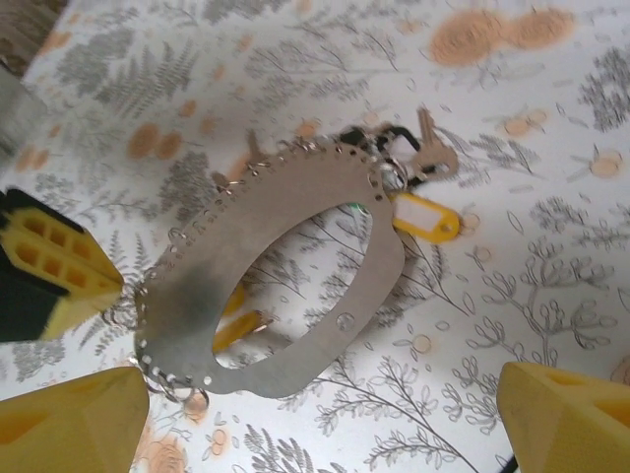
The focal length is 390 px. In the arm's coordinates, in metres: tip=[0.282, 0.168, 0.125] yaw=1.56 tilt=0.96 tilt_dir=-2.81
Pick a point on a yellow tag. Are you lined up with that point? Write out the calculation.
Yellow tag: pixel (420, 217)
Spot straight below the gripper: (420, 397)
Error right in the picture ~ 0.015 m
Error up in the picture ~ 0.088 m
Picture right, in the arm's axes = (cos(yaw), sin(yaw)) = (cos(1.56), sin(1.56)) = (0.011, 1.000)
Picture up, in the arm's axes = (-sin(yaw), cos(yaw)) = (-1.000, 0.011)
Move = error right * picture right + error up * picture up = 0.015 * (0.011, 1.000) + 0.088 * (-1.000, 0.011) = (-0.088, 0.016) m
Goal = tip + move = (0.282, 0.168) + (-0.088, 0.016) = (0.194, 0.184) m
Length of the move = sqrt((-0.088)**2 + 0.016**2) = 0.089 m
Lined up (within 0.02 m)? 0.089 >= 0.02, so no
